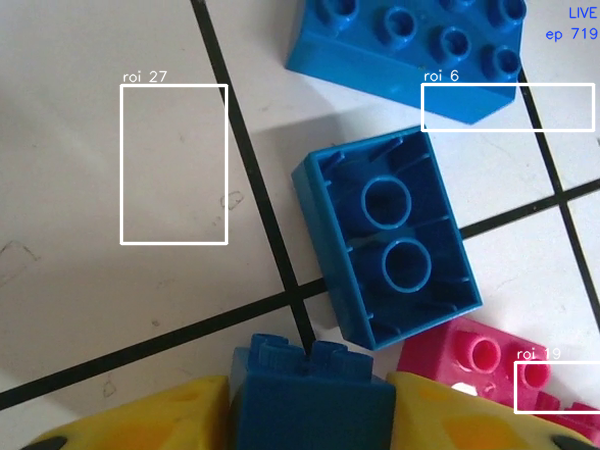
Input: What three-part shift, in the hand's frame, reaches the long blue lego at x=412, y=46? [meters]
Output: right 0.029, up 0.073, forward 0.050
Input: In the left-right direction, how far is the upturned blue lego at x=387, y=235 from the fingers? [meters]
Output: right 0.021
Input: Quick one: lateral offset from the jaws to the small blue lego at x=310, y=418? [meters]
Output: right 0.001
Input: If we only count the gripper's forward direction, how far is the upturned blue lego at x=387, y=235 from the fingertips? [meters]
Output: 0.024
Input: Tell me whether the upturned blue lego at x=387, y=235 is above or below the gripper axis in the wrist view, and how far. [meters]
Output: up 0.030
